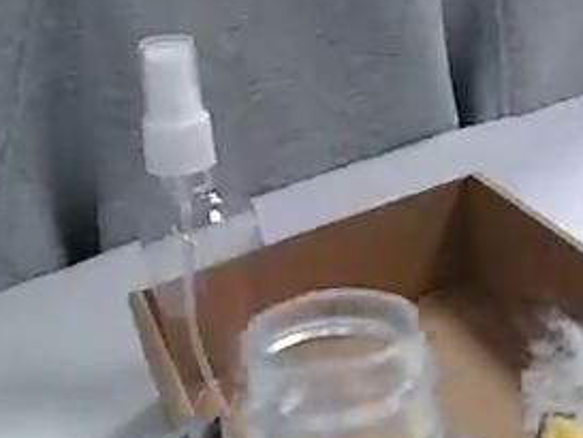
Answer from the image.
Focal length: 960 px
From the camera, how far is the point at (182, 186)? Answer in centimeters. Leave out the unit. 30.7
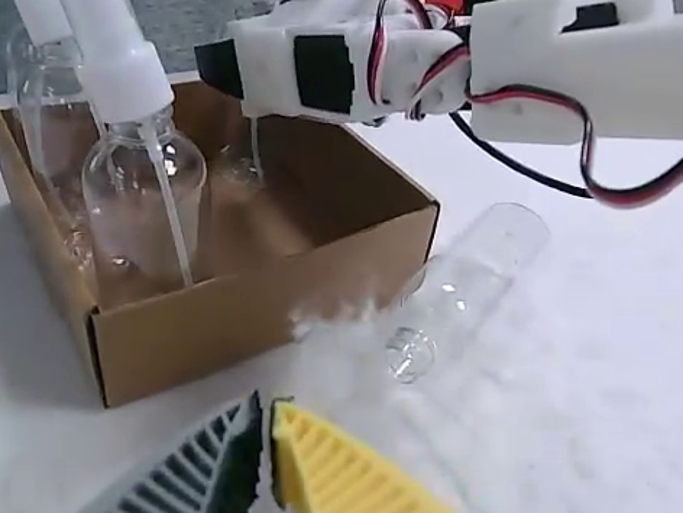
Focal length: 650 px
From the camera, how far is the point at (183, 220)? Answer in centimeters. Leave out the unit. 21.6
